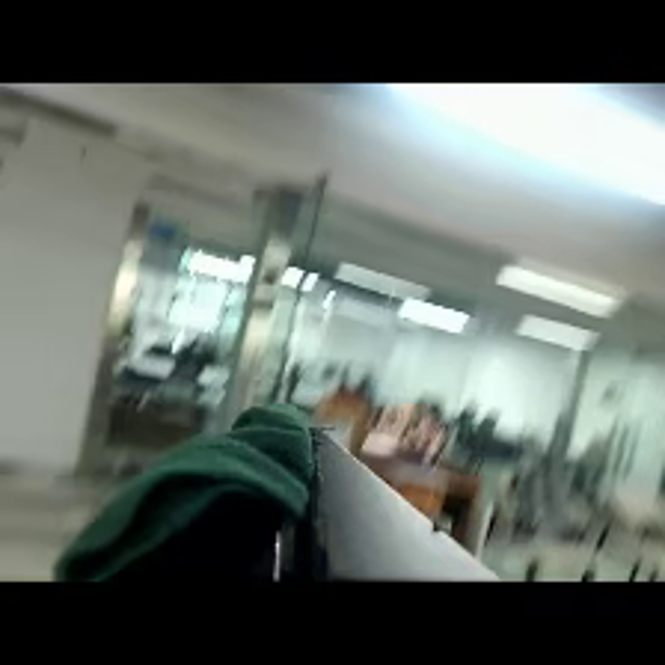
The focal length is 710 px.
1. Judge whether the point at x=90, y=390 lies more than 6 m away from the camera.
No
